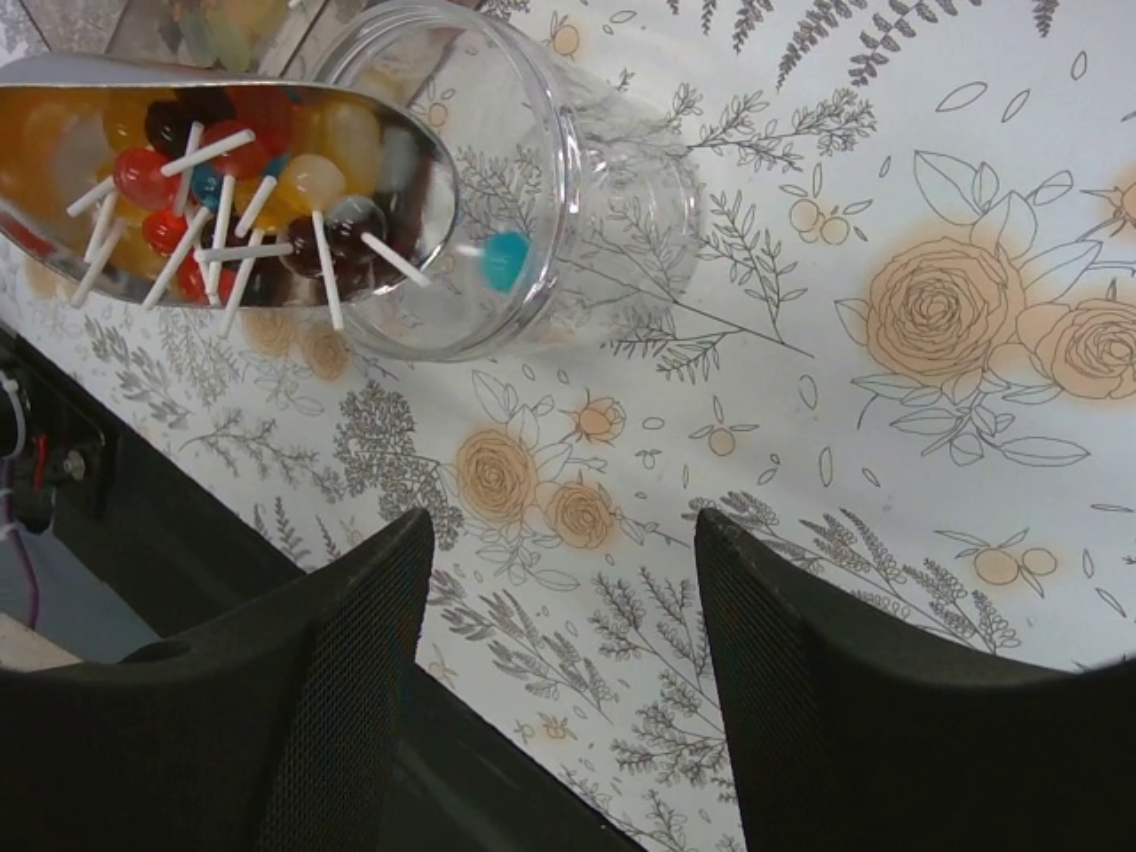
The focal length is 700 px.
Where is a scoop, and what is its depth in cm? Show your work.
Pixel: (306, 173)
Edges: (215, 306), (234, 76)
Size in pixels = √((234 - 215)² + (306 - 76)²) = 231 px
Physical size ≈ 5.6 cm
Depth = focal length · physical size / size in pixels = 700 · 5.6 / 231 = 17.0 cm
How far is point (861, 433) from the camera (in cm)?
21.6
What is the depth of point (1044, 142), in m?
0.182
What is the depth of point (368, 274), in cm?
17.7
